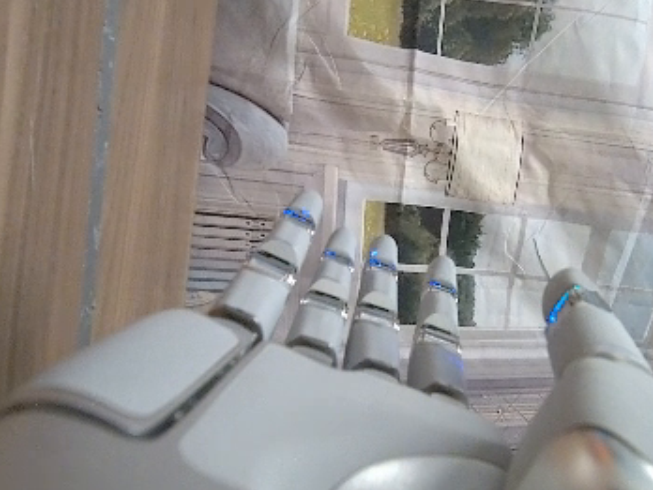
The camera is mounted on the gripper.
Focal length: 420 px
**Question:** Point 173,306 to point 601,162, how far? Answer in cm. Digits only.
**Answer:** 60.7

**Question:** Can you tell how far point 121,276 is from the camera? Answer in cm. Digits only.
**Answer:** 35.0

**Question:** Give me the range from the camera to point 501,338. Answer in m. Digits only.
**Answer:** 0.629

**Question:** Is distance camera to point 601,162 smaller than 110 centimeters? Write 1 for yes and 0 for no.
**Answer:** 1

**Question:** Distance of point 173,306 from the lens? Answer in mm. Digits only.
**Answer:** 499

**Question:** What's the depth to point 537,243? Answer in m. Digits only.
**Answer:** 0.611

